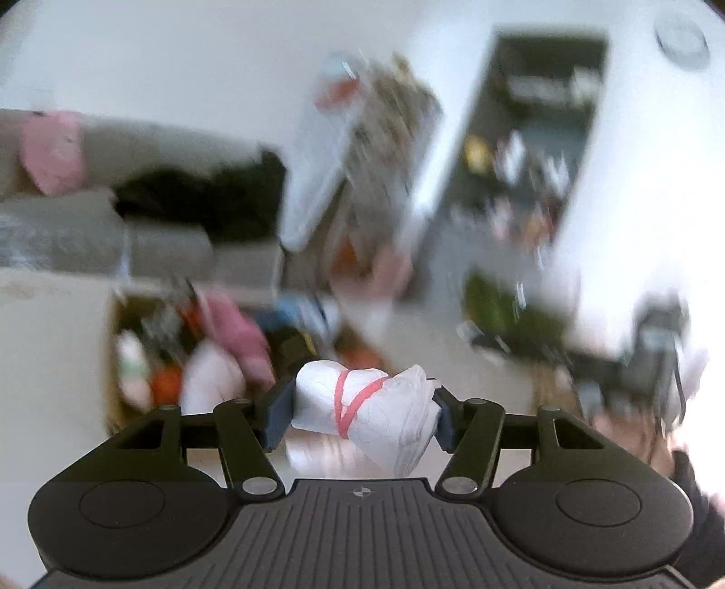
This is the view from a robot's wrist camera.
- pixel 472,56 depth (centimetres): 138.1
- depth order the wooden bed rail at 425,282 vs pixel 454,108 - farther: no wooden bed rail in this image
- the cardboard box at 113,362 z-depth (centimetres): 23.2
